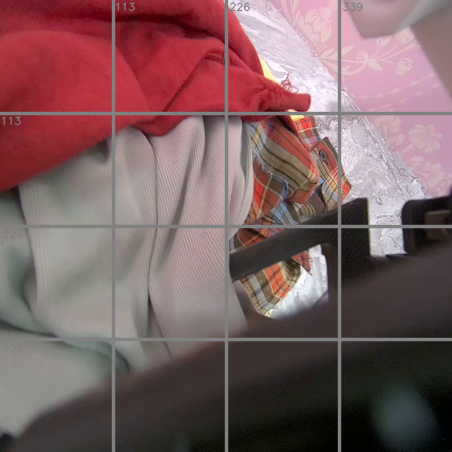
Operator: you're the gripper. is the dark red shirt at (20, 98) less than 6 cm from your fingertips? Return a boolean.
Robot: False
